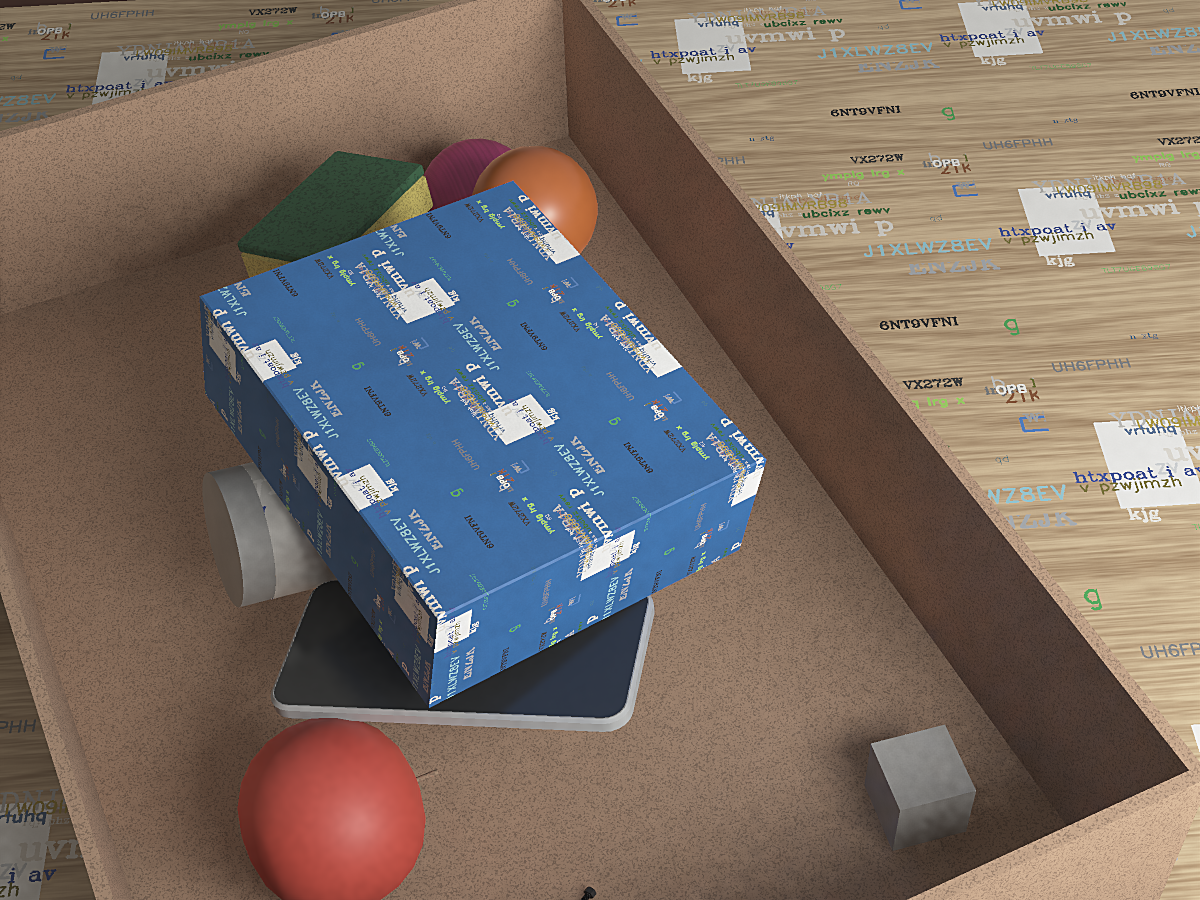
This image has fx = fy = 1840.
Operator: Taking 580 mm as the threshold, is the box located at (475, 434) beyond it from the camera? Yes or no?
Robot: Yes.
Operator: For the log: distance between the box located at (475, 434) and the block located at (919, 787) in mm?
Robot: 245 mm.
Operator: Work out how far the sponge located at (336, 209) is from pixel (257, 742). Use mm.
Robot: 281 mm.
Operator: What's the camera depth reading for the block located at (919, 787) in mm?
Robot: 797 mm.
